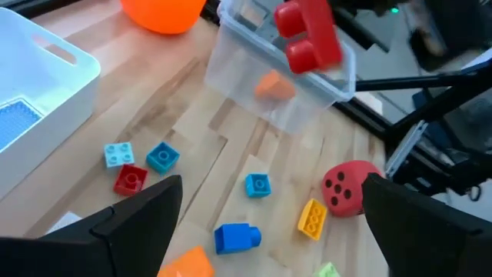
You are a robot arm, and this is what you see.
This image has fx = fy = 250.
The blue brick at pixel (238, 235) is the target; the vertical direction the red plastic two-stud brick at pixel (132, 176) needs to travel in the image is down.
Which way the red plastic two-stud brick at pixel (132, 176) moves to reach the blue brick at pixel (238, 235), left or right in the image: right.
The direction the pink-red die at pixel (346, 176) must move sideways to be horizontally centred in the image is left.
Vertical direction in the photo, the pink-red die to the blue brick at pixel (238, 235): down.
